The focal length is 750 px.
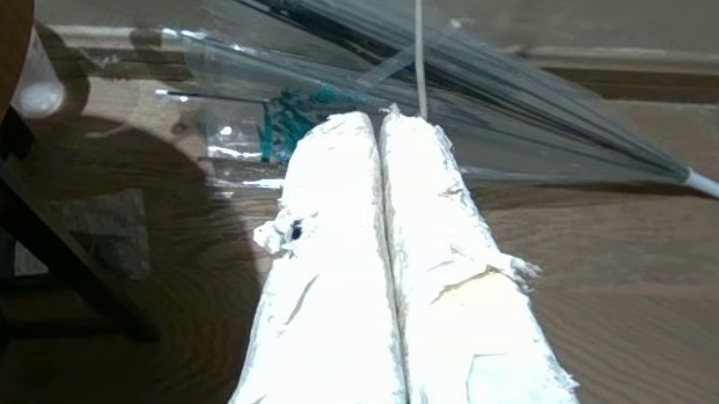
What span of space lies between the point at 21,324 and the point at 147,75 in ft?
1.040

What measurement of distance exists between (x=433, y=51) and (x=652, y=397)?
39.2cm

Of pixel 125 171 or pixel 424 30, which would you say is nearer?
pixel 424 30

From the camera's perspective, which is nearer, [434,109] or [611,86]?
[434,109]

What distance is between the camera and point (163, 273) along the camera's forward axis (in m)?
0.763

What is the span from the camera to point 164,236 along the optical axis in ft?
2.565

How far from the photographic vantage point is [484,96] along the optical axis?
71.4cm

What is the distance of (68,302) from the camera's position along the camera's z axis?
0.746 m

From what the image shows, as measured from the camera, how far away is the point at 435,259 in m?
0.090

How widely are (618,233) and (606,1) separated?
0.240 meters

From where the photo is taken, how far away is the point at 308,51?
2.261ft

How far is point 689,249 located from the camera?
80.1 cm

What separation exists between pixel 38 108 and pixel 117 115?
0.091 metres

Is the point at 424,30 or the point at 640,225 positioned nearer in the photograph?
the point at 424,30

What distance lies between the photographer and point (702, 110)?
0.867m

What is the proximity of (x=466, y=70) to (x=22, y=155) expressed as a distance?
501 millimetres

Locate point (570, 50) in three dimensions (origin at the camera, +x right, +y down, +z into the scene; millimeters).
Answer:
(225, -164, 815)

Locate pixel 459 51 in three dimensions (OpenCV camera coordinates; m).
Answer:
(0.089, -0.137, 0.682)

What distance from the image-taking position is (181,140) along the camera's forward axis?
0.833 meters

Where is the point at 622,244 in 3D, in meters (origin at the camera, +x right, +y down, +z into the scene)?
(0.273, 0.044, 0.801)

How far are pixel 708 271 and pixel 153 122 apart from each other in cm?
61.7
